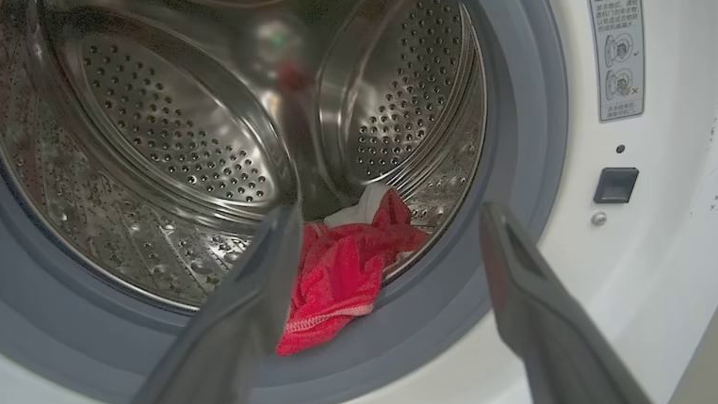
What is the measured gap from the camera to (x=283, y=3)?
1.565 feet

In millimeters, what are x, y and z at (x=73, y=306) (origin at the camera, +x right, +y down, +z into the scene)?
(-171, 62, 294)

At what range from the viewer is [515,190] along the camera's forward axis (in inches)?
9.57

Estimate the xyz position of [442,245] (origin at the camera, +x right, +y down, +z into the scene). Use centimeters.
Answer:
(5.6, 2.9, 31.0)

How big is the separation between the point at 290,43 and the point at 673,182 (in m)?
0.402

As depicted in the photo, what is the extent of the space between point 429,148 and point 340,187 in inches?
4.96

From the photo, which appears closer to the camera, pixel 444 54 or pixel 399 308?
pixel 399 308

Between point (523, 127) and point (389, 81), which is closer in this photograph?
point (523, 127)

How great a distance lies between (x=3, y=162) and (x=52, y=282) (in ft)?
0.249

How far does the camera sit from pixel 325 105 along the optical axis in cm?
55.0

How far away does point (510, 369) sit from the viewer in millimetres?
319

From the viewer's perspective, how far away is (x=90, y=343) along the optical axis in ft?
0.935

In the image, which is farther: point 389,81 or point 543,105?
point 389,81

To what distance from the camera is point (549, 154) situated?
0.762ft

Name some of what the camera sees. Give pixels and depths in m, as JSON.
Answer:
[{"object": "steel drum", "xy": [180, 96], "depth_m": 0.528}]

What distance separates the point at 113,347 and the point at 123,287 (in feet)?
0.186

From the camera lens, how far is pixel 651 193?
9.88 inches

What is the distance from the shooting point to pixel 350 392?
1.035 ft
